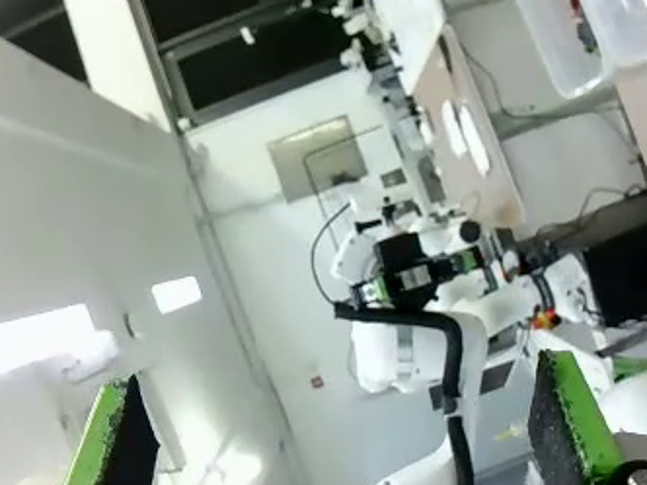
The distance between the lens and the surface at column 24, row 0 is 4.3 metres.
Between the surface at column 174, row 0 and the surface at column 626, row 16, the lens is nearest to the surface at column 626, row 16.
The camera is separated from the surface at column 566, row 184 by 3.0 metres.
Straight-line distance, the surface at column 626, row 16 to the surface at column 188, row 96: 4.3 metres.
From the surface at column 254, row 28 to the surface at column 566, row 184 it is 2.6 metres.
